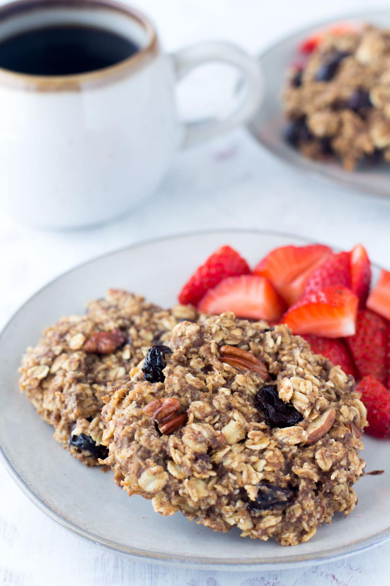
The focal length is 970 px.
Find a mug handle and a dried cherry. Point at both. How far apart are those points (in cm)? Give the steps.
Mug handle: pixel (234, 60), depth ≈ 47.0 cm
Dried cherry: pixel (276, 408), depth ≈ 32.4 cm
Difference in the image plane ≈ 15.2 cm
Depth difference = 47.0 − 32.4 = 14.6 cm
Distance = √(difference in the image plane² + depth difference²) = √(15.2² + 14.6²) = 21.1 cm
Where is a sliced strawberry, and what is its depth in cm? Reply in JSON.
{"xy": [245, 298], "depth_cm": 39.3}
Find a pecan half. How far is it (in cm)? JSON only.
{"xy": [243, 360], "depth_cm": 33.8}
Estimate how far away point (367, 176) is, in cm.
48.4
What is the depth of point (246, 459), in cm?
31.0
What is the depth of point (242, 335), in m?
0.349
